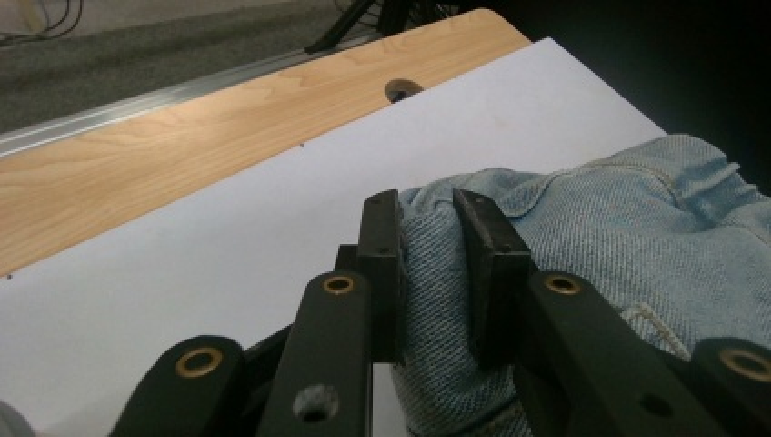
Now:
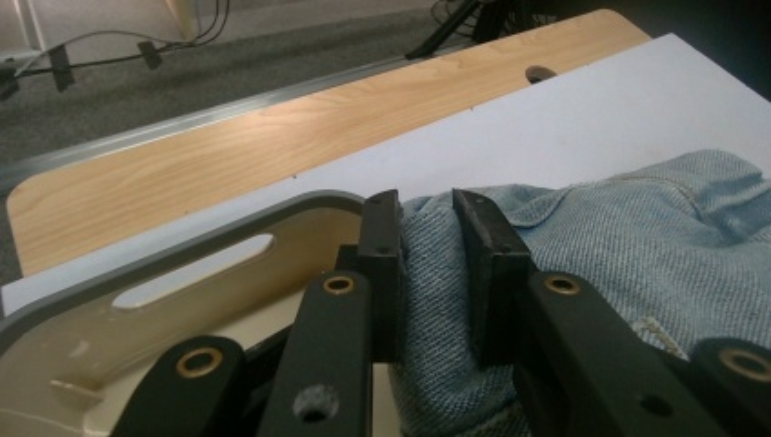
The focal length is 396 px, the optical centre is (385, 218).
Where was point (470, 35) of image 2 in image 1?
[375, 25]
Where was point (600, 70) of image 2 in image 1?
[471, 83]
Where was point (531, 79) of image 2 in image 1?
[398, 93]
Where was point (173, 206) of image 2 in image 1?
out of view
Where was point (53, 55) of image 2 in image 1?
out of view
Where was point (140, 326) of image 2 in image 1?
out of view
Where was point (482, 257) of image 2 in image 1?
on the gripper
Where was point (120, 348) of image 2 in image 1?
out of view
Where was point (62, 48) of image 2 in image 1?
out of view
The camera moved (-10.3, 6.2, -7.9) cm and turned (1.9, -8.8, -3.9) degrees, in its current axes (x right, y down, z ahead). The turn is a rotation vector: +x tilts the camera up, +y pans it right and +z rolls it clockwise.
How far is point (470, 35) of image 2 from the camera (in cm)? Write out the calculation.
Match in image 1: (375, 25)
Lens distortion: small
With the camera's turn undone = (375, 25) rotated by (-1.9, 8.8, 3.9) degrees = (448, 41)
Disparity in x = 448 - 470 = -22 px
Pixels from centre = 448 - 385 = 63 px
Depth = (focal length · move right - pixels from centre · move ahead) / disparity = (396 · (-10.3) - 63 · (-7.9)) / (-22) = (-4078.8 - (-497.7)) / (-22) = -3581.1 / (-22) = 162.8 cm
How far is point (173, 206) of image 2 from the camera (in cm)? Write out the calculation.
Match in image 1: out of view, so can't triangulate
Estimated depth ≈ 32.1 cm
